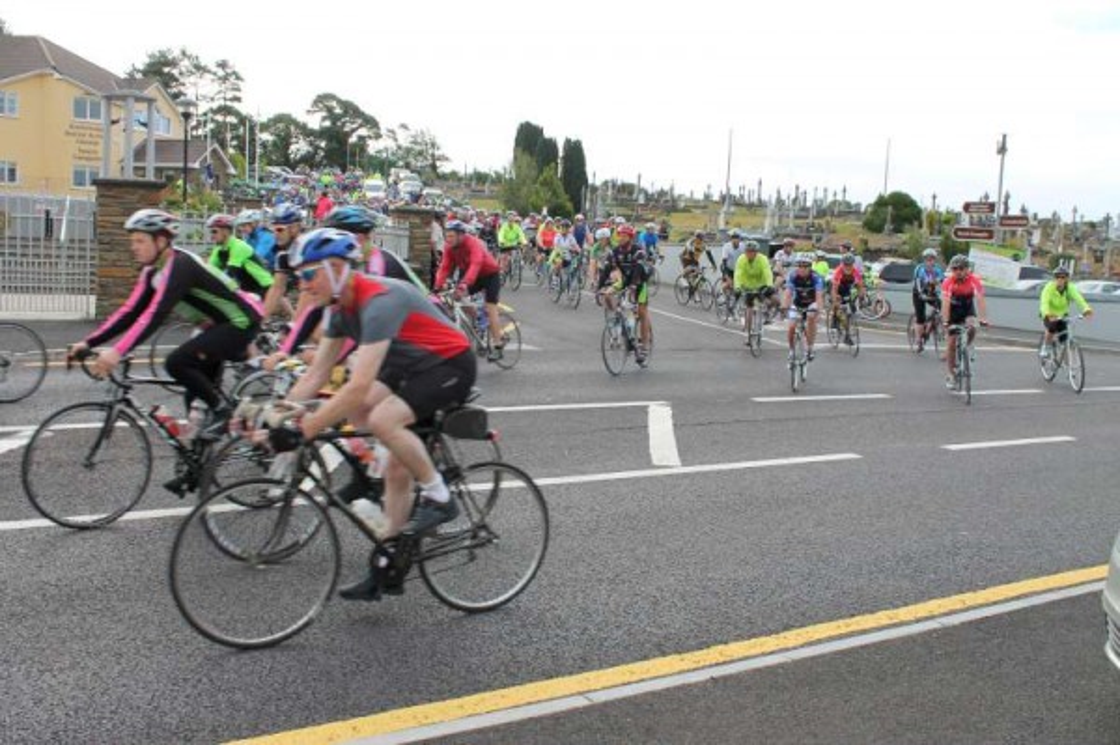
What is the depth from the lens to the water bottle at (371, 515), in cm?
516.4
